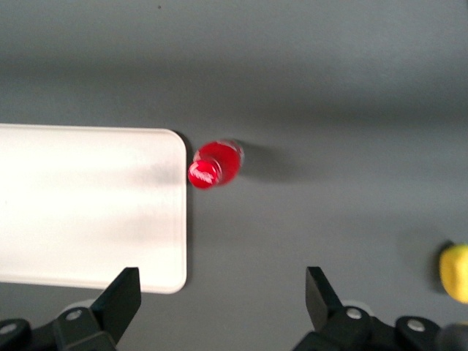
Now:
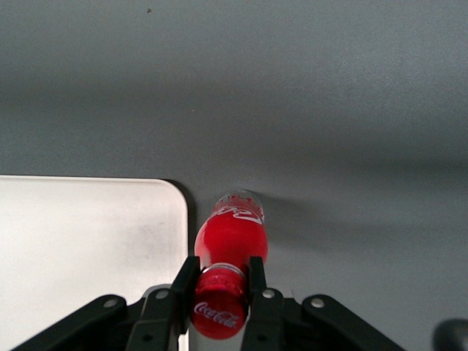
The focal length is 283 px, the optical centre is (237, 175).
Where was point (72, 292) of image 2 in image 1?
[102, 212]
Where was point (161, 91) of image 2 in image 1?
[169, 65]
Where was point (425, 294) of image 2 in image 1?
[351, 214]
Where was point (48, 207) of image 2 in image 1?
[86, 149]
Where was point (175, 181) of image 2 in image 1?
[178, 131]
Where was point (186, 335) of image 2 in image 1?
[184, 242]
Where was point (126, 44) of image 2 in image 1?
[144, 31]
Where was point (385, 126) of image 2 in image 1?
[325, 94]
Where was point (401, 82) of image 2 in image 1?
[338, 63]
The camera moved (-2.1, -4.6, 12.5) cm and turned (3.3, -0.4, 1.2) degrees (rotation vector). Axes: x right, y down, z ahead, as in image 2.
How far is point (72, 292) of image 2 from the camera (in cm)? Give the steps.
Match in image 1: (102, 212)
Lens distortion: small
With the camera's turn undone = (102, 212) rotated by (-3.3, 0.4, -1.2) degrees = (104, 231)
Disparity in y = 231 − 292 = -61 px
Pixels from centre = 231 − 175 = 56 px
Depth = (focal length × move down − pixels from centre × move ahead) / disparity = (283 × (-4.6) − 56 × 12.5) / (-61) = (-1301.8 − 700) / (-61) = -2001.8 / (-61) = 32.8 cm
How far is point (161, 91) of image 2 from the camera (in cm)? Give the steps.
Match in image 1: (169, 65)
Lens distortion: small
With the camera's turn undone = (169, 65) rotated by (-3.3, 0.4, -1.2) degrees = (170, 85)
Disparity in x = 170 − 161 = 9 px, too small to triangulate
Depth ≈ 29.1 cm
